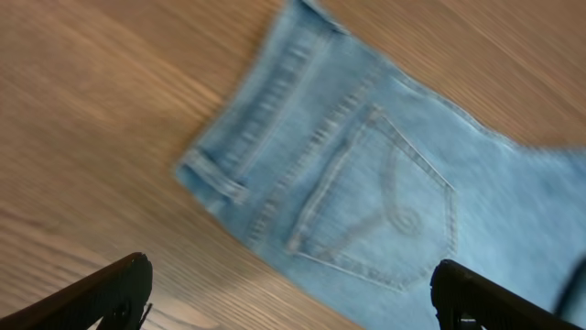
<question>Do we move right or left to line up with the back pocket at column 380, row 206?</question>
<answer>right</answer>
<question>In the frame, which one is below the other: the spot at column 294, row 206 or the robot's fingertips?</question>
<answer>the robot's fingertips</answer>
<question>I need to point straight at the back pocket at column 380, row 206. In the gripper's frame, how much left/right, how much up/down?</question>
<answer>right by 8 cm; down by 9 cm</answer>
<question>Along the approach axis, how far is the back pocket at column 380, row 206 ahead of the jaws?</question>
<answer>16 cm</answer>
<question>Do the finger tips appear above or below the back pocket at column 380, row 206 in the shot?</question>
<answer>below</answer>
